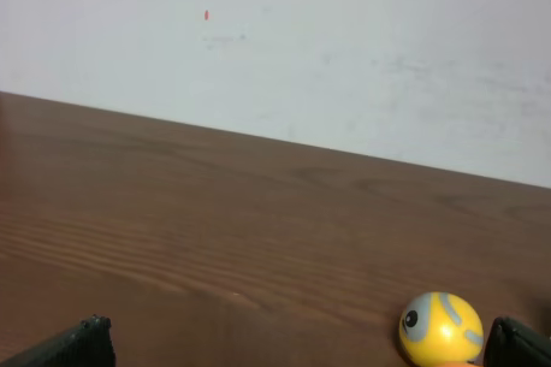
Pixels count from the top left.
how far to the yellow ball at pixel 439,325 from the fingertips 20.3 centimeters
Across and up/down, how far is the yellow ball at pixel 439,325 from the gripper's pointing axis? right by 9.9 centimeters, then down by 12.1 centimeters
